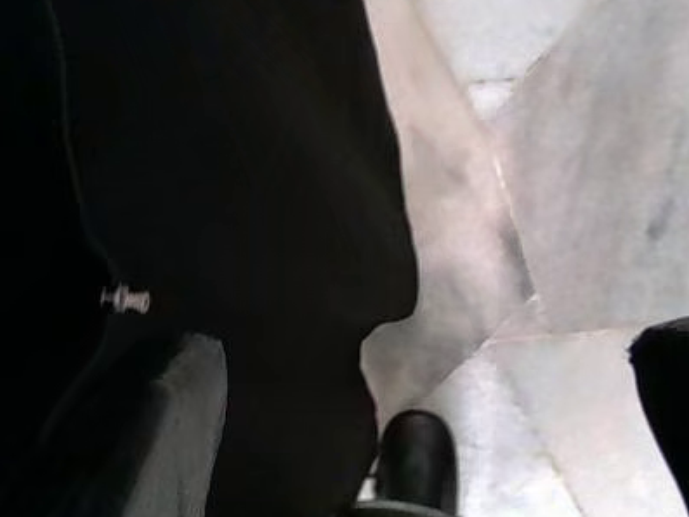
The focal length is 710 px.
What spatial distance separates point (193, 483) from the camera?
0.08 m

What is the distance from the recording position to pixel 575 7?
646mm

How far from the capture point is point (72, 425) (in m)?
0.07

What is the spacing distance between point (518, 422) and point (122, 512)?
23.69 inches

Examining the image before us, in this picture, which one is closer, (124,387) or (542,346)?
(124,387)

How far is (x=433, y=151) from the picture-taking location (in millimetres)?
650

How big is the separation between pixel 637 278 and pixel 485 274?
0.437 feet

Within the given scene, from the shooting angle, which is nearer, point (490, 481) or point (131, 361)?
point (131, 361)

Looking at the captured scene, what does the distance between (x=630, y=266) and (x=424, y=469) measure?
25.6 centimetres

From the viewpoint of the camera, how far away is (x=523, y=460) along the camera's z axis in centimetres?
61.9

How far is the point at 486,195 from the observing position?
2.104 ft

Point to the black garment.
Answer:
(37,130)

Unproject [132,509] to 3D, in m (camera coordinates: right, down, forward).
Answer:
(-0.019, 0.022, 0.061)

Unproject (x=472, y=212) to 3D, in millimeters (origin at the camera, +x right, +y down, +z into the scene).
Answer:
(117, -42, 642)

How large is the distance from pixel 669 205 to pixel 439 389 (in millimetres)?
261

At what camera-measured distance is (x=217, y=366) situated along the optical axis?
91 mm

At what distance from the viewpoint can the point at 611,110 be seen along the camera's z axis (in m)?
0.64
